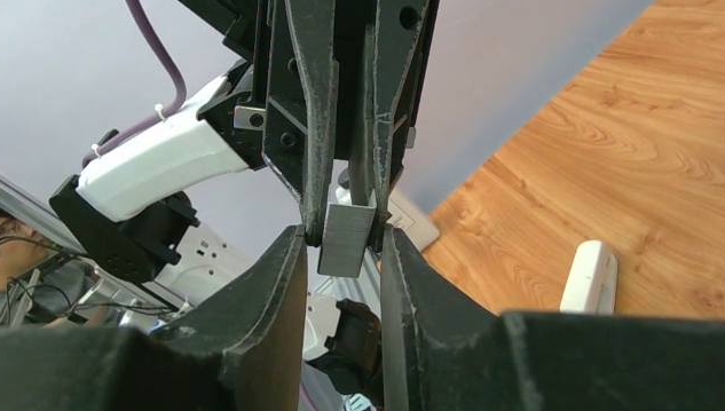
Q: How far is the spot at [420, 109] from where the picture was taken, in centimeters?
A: 82.1 centimeters.
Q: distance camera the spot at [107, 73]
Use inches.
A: 26.3 inches.
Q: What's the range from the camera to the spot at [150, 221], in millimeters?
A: 462 millimeters.
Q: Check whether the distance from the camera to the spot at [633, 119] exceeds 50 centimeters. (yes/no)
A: Yes.
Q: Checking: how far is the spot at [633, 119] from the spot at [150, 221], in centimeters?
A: 60.2 centimeters.
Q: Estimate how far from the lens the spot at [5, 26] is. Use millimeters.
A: 612 millimeters.
